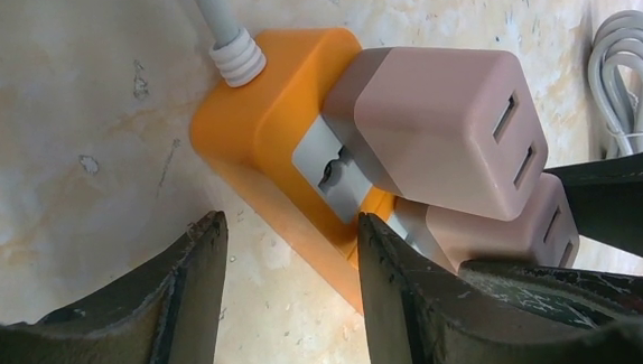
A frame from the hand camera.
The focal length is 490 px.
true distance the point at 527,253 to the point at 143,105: 11.2 cm
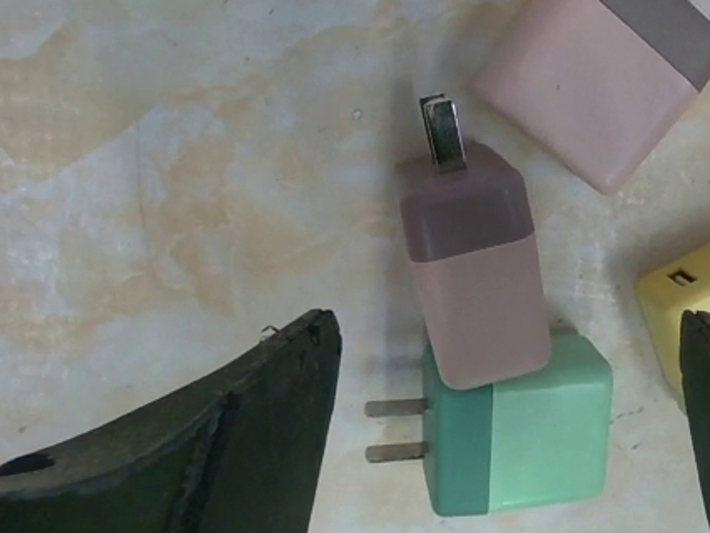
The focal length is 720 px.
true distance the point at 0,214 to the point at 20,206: 0.5 cm
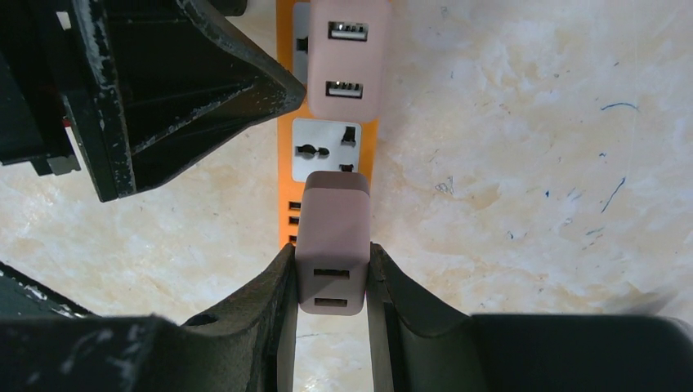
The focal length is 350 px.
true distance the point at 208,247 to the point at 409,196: 14.2 cm
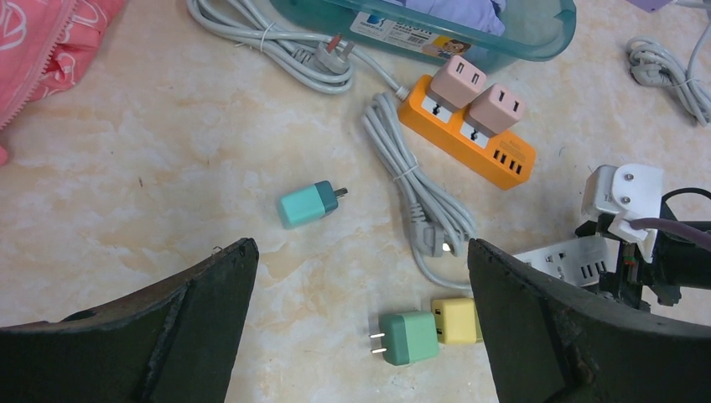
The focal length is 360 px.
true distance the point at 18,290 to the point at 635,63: 76.2 cm
